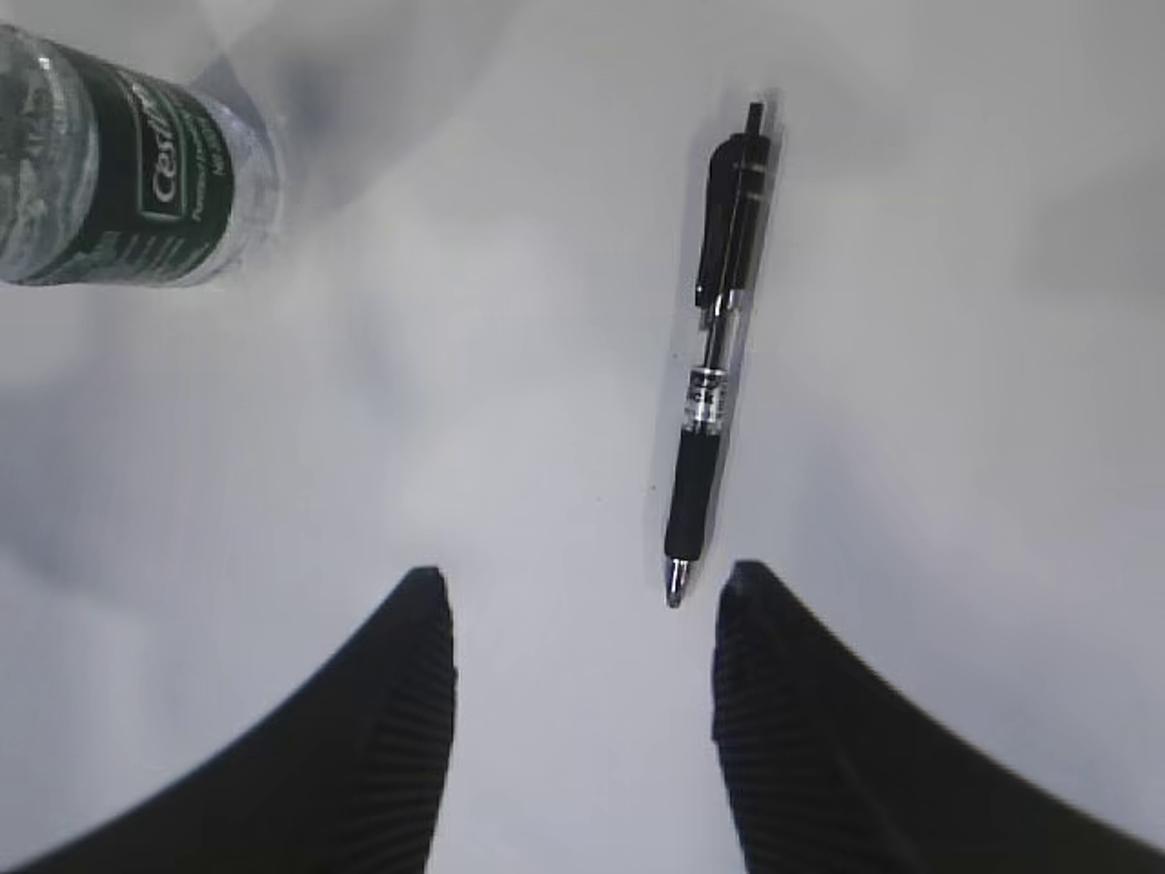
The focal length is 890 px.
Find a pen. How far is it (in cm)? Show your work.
Location: (738, 173)
Edges: (692, 569), (744, 131)
Size in pixels = sqrt((744 - 692)**2 + (569 - 131)**2) = 441 px
Physical size ~ 12.7 cm
Distance from the camera = focal length * physical size / size in pixels = 890 * 12.7 / 441 = 25.6 cm
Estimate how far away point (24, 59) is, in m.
0.20
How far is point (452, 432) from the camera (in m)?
0.29
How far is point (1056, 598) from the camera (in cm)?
25.2
